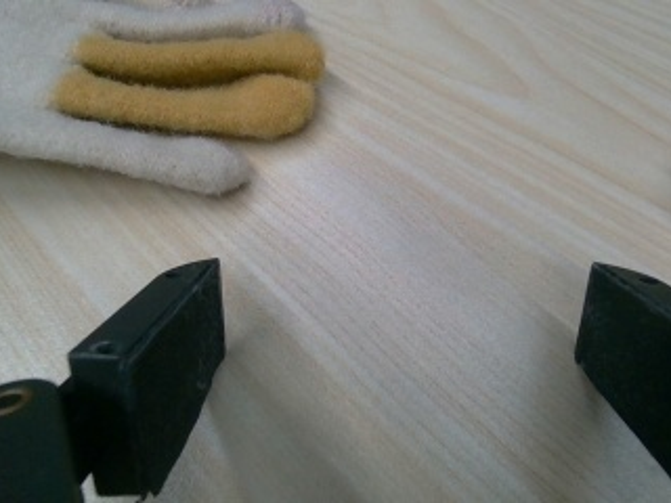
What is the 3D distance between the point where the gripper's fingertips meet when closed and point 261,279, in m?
0.03

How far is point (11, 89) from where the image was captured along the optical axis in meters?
0.14

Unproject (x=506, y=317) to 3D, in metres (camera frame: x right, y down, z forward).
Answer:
(0.040, 0.016, 0.106)

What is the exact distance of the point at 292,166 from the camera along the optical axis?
0.13 metres

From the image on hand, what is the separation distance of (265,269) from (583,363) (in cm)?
7.7

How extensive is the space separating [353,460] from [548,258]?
2.66 inches

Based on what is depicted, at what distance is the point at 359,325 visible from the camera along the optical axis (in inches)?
4.19

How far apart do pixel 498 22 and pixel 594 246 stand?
0.301ft

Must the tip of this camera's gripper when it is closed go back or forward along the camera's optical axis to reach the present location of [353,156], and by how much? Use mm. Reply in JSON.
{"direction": "forward", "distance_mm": 19}

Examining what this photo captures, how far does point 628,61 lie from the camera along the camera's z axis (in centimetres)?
14.6

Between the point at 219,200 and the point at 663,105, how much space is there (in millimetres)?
138

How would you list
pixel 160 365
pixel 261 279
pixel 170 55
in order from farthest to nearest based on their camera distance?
pixel 170 55 → pixel 261 279 → pixel 160 365

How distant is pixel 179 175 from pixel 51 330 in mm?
48

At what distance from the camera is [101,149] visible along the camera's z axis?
0.12m

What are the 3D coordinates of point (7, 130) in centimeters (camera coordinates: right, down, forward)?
(-8.8, -3.3, 12.6)

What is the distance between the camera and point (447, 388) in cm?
9.9

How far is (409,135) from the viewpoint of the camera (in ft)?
0.44

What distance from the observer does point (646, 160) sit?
4.98 inches

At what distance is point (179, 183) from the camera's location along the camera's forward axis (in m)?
0.12

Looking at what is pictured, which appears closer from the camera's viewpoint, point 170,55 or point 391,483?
point 391,483

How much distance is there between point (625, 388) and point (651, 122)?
9.8 centimetres

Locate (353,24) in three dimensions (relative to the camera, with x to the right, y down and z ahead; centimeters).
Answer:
(0.6, -8.0, 15.9)

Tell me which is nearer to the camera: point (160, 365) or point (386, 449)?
point (160, 365)

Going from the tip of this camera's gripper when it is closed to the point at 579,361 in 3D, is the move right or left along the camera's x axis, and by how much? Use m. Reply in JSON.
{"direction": "right", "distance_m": 0.040}

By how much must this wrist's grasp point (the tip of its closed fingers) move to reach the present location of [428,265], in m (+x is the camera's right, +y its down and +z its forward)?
(0.009, -0.003, 0.001)

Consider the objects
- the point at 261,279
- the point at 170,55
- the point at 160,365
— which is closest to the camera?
the point at 160,365
